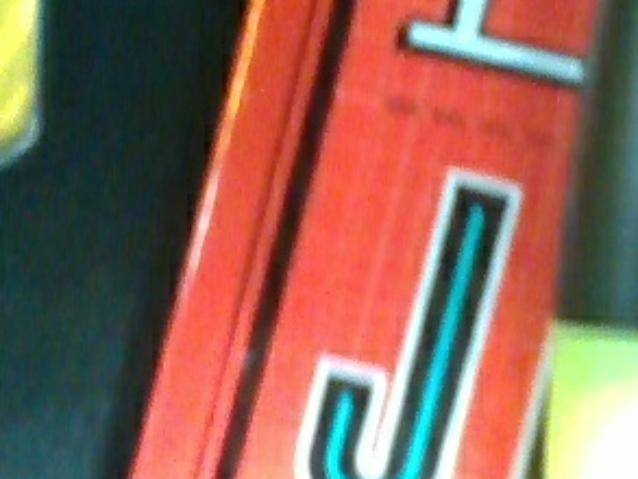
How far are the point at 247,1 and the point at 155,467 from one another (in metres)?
0.041

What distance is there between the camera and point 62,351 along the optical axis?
120mm

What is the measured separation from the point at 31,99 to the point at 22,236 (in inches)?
0.50

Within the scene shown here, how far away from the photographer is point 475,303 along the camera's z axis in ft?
0.351

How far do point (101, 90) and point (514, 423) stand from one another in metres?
0.047

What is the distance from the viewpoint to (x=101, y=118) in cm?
11.8

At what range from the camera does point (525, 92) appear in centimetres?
10.6

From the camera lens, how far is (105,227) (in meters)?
0.119

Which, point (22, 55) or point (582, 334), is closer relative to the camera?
point (582, 334)

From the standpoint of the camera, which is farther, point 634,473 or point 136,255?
point 136,255

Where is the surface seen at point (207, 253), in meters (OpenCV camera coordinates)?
(-0.009, 0.001, 0.110)

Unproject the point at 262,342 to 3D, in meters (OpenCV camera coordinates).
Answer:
(-0.005, 0.009, 0.109)

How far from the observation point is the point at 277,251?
0.358 feet

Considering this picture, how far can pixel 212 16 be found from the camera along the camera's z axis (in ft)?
0.385

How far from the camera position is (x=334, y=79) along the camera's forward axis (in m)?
0.108

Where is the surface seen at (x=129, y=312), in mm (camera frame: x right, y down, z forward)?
(-17, 7, 119)

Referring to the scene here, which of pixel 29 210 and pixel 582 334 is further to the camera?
pixel 29 210

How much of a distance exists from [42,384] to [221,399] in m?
0.019

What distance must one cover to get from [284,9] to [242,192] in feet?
0.050

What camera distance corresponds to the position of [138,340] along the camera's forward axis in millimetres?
119
